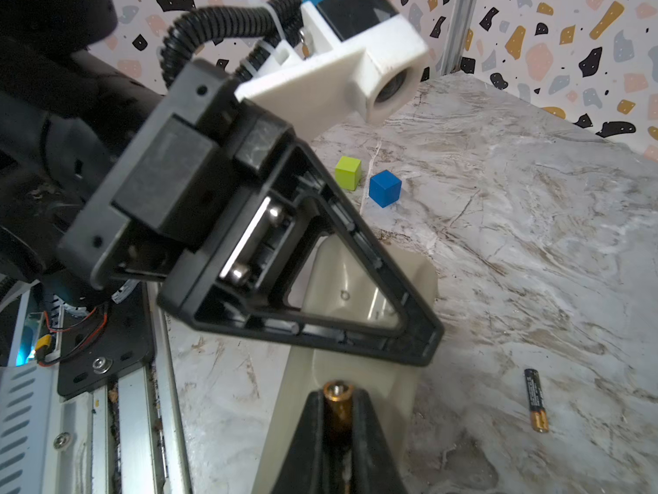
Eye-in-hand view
1. How far apart are the surface at 382,336 and the surface at 117,415 in real space, point to point? A rough figure will do.
26cm.
2. Between the surface at 117,415 and the surface at 283,277, which is nearer the lens?
The surface at 283,277.
3. Report the depth difference of the surface at 639,82 with respect to the surface at 100,431. A rough figure will do.
21cm.
4. Length of the straight line joining the surface at 639,82 and the surface at 206,26? A rough figure will do.
67cm.
